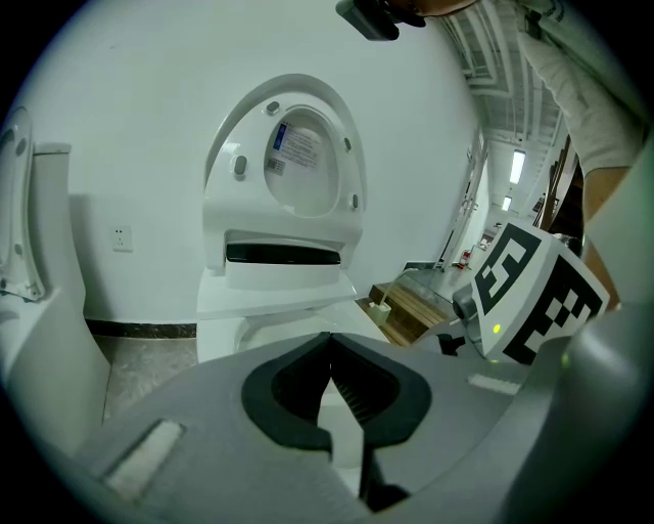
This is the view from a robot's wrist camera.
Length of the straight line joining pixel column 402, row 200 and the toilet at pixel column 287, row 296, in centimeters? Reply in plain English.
Going straight from pixel column 402, row 200 to the toilet at pixel column 287, row 296 covers 88 cm.

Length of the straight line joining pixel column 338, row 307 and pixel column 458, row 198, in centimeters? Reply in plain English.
Going straight from pixel column 338, row 307 to pixel column 458, row 198 covers 194 cm.

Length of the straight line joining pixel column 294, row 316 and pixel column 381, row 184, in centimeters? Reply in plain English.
Going straight from pixel column 294, row 316 to pixel column 381, row 184 covers 73 cm.

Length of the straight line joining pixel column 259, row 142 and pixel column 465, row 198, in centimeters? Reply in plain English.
Going straight from pixel column 259, row 142 to pixel column 465, row 198 covers 237 cm.

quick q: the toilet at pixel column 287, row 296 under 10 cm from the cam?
No.

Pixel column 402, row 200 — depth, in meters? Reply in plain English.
In camera coordinates, pixel column 402, row 200 has a depth of 0.86 m.

